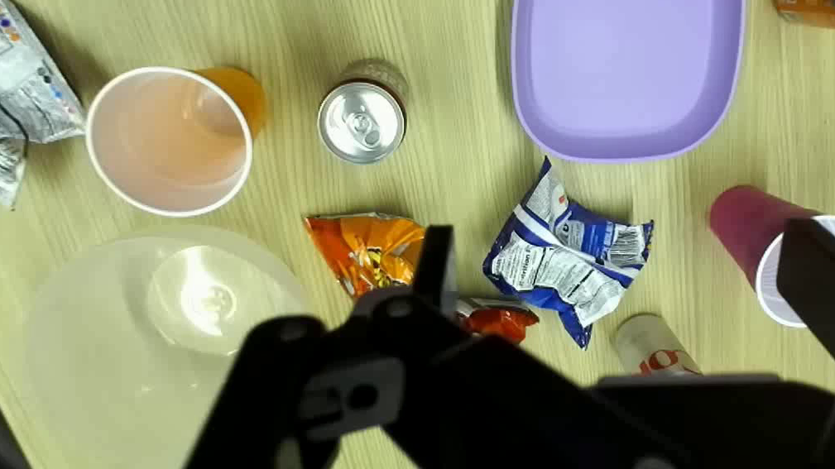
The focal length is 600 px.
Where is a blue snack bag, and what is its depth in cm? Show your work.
Location: (570, 260)
Endpoints: (508, 217), (626, 290)
Span in the image = sqrt((626 - 508)^2 + (290 - 217)^2) = 139 px
Real span ≈ 11.6 cm
Depth = focal length * real span / span in the image = 600 * 11.6 / 139 = 50.1 cm
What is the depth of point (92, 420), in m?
0.471
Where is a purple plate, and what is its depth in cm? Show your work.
Location: (626, 45)
Endpoints: (511, 40), (743, 40)
Span in the image = 743 - 511 = 232 px
Real span ≈ 18.6 cm
Depth = focal length * real span / span in the image = 600 * 18.6 / 232 = 48.1 cm
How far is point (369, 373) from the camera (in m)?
0.103
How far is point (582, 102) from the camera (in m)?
0.505
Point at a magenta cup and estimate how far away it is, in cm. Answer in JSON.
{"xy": [748, 227], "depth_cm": 48.4}
